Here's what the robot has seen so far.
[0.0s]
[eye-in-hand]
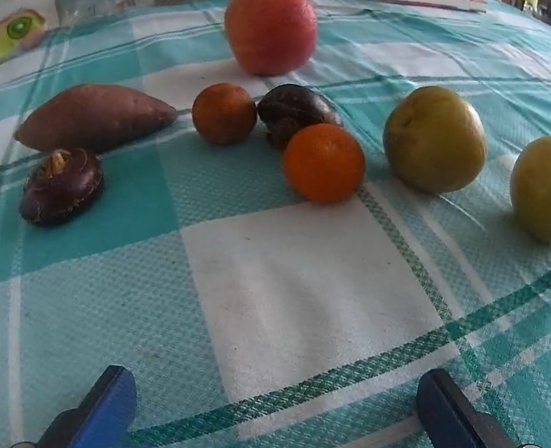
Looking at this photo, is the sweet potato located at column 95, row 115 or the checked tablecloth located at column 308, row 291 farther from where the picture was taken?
the sweet potato
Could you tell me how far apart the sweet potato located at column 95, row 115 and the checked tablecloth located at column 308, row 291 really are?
around 141 millimetres
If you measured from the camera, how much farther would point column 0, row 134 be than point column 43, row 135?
around 49 millimetres
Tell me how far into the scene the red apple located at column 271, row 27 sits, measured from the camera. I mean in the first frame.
around 221 millimetres
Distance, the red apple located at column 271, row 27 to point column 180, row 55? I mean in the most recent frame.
around 106 millimetres
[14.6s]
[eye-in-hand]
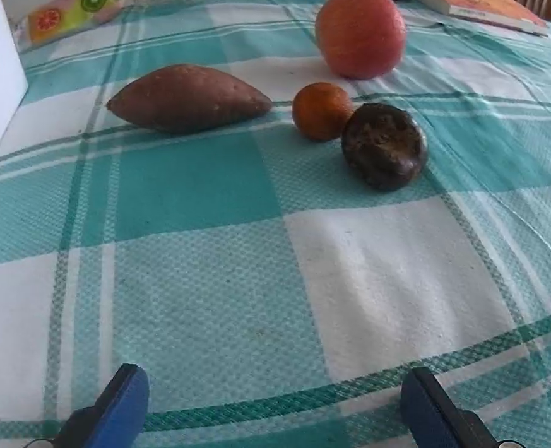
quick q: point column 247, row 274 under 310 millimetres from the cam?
yes
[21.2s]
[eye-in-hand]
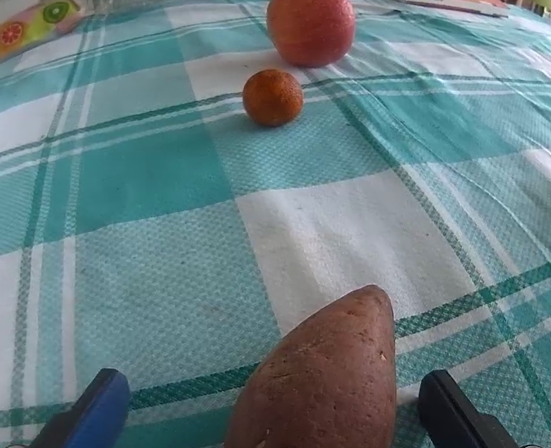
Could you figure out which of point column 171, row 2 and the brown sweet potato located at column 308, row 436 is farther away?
point column 171, row 2
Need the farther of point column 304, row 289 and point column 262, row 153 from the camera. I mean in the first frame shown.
point column 262, row 153
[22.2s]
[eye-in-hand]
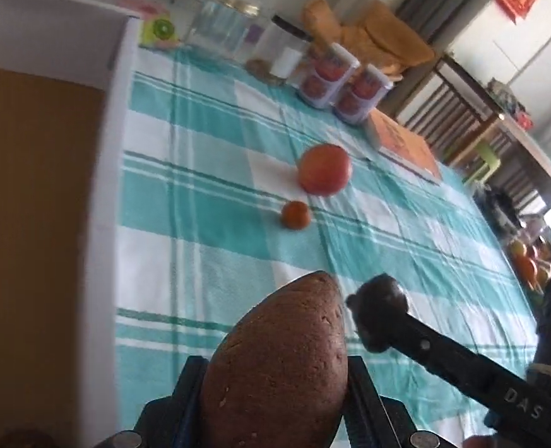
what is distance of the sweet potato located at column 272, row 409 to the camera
around 87 millimetres
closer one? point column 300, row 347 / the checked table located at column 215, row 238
point column 300, row 347
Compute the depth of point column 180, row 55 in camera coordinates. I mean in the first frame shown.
around 295 millimetres
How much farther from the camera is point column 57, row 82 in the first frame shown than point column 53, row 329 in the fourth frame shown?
67 millimetres
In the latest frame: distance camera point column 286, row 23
around 615 millimetres
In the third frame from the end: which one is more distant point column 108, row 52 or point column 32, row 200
point column 108, row 52
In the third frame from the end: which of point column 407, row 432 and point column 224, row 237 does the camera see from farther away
point column 224, row 237
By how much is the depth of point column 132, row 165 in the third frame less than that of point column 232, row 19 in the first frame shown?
35 millimetres
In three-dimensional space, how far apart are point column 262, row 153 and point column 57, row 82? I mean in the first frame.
around 220 millimetres
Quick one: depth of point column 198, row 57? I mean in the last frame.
around 598 millimetres
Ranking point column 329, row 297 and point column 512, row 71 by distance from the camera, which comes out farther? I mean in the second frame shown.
point column 512, row 71
